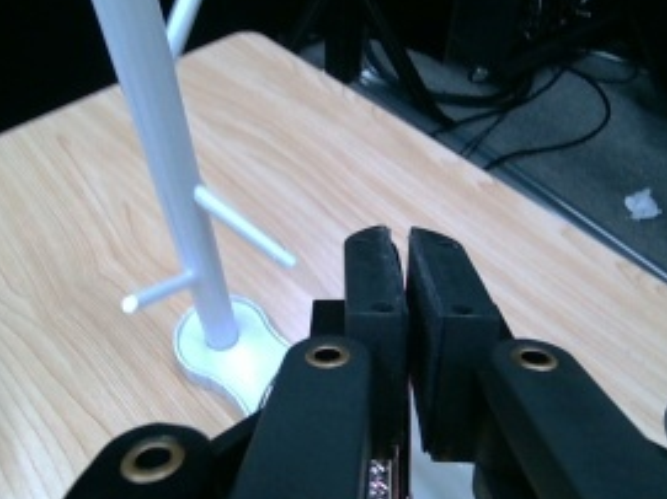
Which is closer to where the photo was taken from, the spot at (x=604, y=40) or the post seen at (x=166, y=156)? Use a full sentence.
In this photo, of the spot at (x=604, y=40) and the post seen at (x=166, y=156), the one closer to the camera is the post seen at (x=166, y=156).

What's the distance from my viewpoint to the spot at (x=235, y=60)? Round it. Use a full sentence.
Along the camera's viewing axis, the spot at (x=235, y=60) is 55 cm out.

